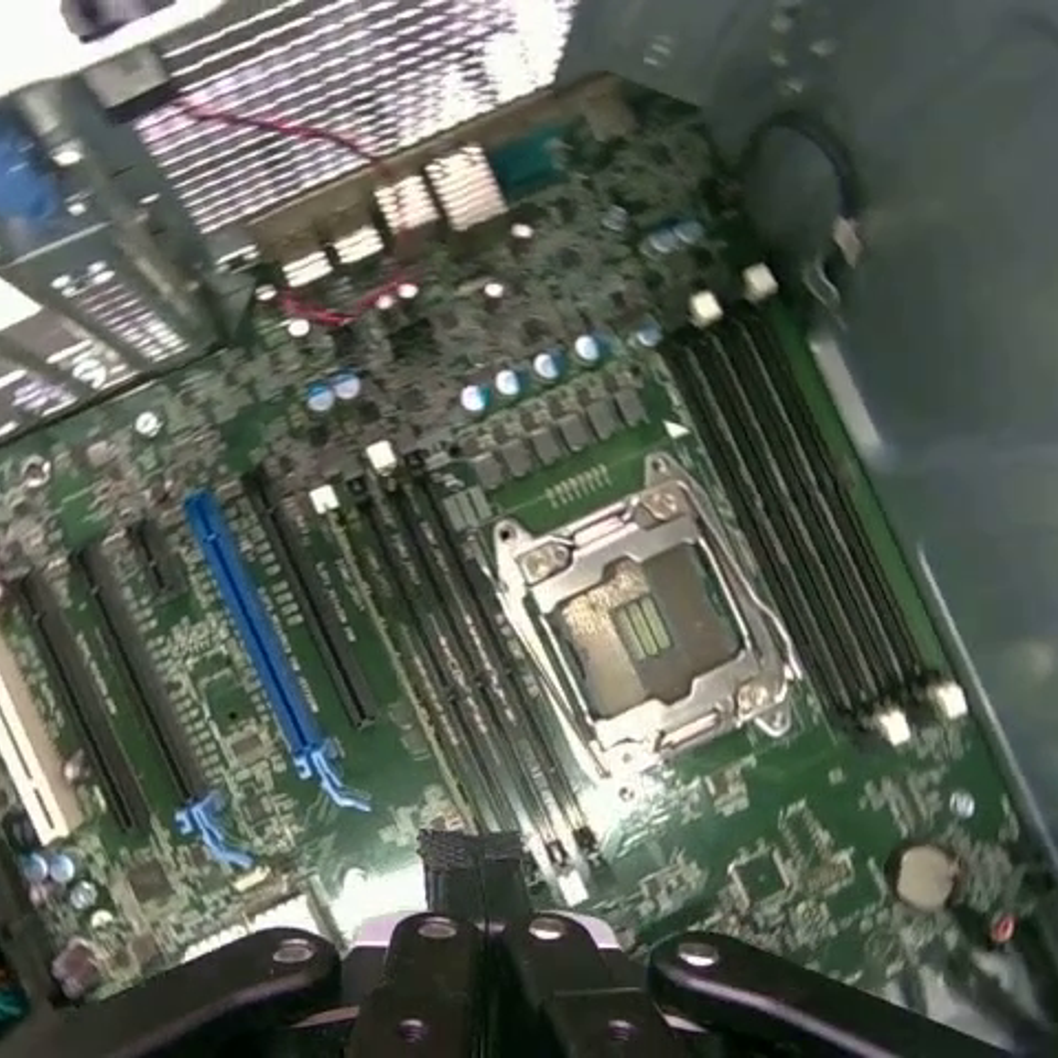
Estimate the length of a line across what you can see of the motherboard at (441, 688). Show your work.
Real span ~ 30.9 cm
Endpoints: (24, 878), (869, 495)
Apparent span = sqrt((869 - 24)**2 + (878 - 495)**2) = 928 px
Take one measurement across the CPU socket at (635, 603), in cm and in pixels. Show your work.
Real span ~ 8.3 cm
Endpoints: (590, 516), (706, 739)
Apparent span = sqrt((706 - 590)**2 + (739 - 516)**2) = 251 px
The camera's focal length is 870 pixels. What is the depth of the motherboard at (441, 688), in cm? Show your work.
Distance from the camera = focal length * real span / apparent span = 870 * 30.9 / 928 = 29.0 cm
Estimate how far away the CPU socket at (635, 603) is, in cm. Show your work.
Distance from the camera = focal length * real span / apparent span = 870 * 8.3 / 251 = 28.8 cm
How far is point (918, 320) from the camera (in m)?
0.244
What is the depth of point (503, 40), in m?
0.223
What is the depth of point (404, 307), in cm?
29.1
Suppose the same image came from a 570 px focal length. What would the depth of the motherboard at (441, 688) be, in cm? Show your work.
Distance from the camera = focal length * real span / apparent span = 570 * 30.9 / 928 = 19.0 cm
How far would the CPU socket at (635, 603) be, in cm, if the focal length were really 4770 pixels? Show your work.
Distance from the camera = focal length * real span / apparent span = 4770 * 8.3 / 251 = 157.7 cm
